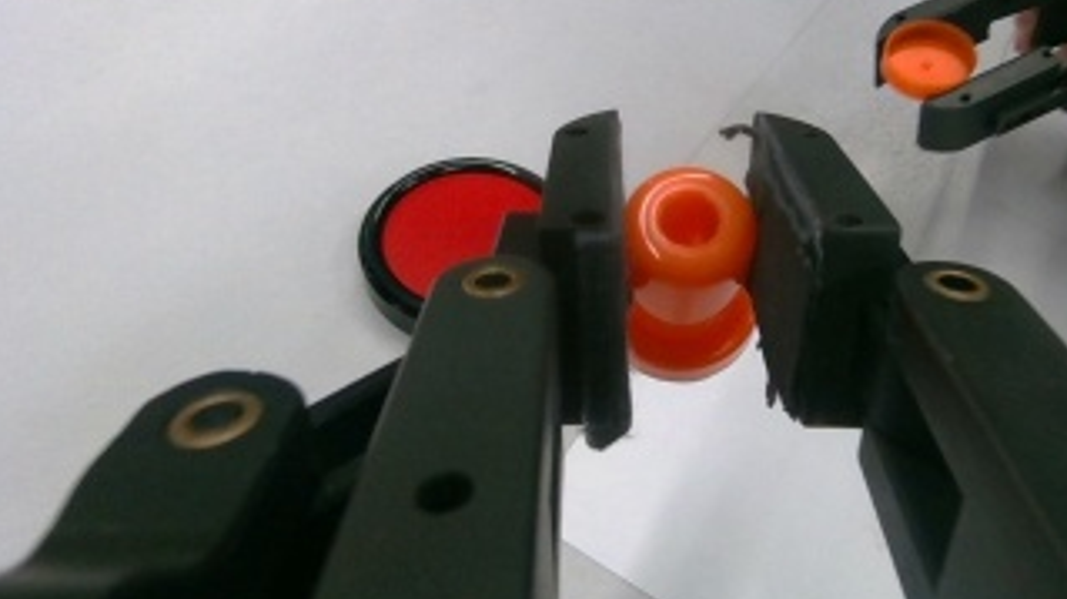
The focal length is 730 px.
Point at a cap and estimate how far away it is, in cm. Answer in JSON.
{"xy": [928, 61], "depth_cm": 21.8}
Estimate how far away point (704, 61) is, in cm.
32.6
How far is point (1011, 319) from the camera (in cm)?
7.1
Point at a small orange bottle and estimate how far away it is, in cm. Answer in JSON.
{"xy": [690, 276], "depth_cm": 10.2}
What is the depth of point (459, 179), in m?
0.240
